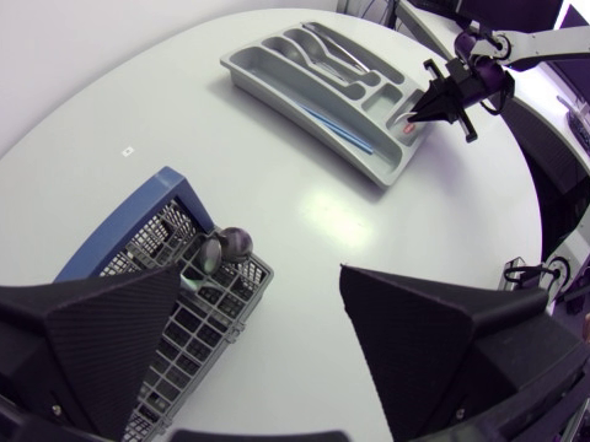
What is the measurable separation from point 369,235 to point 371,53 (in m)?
0.398

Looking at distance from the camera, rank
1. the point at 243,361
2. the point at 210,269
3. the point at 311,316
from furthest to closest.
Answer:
the point at 311,316 → the point at 243,361 → the point at 210,269

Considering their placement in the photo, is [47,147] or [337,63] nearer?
[47,147]

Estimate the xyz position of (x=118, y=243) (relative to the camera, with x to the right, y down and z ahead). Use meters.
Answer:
(-0.086, 0.013, 0.117)

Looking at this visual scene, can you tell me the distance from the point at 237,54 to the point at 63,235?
0.428m

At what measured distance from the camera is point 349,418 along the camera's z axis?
27.6 centimetres

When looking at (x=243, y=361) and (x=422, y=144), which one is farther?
(x=422, y=144)

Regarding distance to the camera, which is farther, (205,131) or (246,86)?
(246,86)

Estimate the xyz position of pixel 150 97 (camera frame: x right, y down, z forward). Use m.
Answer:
(-0.266, -0.231, 0.433)

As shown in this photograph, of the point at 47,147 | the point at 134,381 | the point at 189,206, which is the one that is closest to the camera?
the point at 134,381

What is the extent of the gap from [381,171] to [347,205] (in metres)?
0.092

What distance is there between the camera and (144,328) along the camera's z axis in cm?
7.3

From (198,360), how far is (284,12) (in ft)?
2.732

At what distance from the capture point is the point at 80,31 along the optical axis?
13.16 inches

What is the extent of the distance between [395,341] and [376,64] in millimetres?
591

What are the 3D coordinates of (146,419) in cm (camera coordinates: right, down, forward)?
(-10.8, 16.1, 15.5)

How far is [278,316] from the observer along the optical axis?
0.319 m

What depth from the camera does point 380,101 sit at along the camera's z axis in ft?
1.597

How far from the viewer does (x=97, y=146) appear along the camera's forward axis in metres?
0.375

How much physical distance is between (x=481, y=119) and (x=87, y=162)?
2.807 ft

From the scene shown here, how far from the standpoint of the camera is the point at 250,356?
0.294m

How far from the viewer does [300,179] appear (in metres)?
0.400

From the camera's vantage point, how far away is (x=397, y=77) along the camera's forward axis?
0.502m
